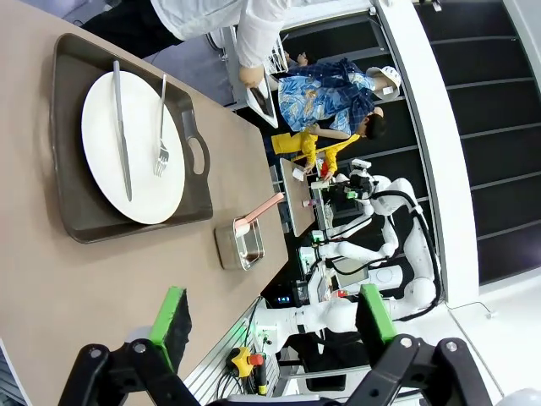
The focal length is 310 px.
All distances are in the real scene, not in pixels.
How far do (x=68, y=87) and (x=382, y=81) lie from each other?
1.821 metres

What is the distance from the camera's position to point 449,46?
3906 mm

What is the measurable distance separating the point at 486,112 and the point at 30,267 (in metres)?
5.462

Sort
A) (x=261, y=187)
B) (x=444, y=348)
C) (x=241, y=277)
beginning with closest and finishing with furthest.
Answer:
(x=444, y=348) → (x=241, y=277) → (x=261, y=187)

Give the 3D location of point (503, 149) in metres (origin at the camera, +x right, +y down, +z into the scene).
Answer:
(3.792, -0.950, 3.895)

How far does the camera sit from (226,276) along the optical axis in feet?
2.329

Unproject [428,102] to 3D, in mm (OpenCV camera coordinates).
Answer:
(2388, -1582, 4017)

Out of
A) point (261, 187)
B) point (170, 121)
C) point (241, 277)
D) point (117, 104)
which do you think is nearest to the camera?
point (117, 104)

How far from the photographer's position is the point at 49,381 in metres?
0.226

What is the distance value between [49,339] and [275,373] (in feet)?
3.988

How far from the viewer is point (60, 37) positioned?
0.955 ft

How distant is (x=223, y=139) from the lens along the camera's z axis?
0.874m

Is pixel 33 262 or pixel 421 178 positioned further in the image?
pixel 421 178

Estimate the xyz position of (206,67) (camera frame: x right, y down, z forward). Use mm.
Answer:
(-646, -1447, 2896)

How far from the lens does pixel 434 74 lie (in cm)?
394.1

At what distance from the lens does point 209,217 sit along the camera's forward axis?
62.7cm

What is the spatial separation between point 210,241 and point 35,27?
0.543 m

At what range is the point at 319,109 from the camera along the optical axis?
196.0cm

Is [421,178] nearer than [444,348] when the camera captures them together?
No

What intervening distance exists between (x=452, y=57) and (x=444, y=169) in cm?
187.8

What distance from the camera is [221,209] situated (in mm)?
765

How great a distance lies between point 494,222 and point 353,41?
3.759m

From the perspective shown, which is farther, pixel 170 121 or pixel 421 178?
pixel 421 178
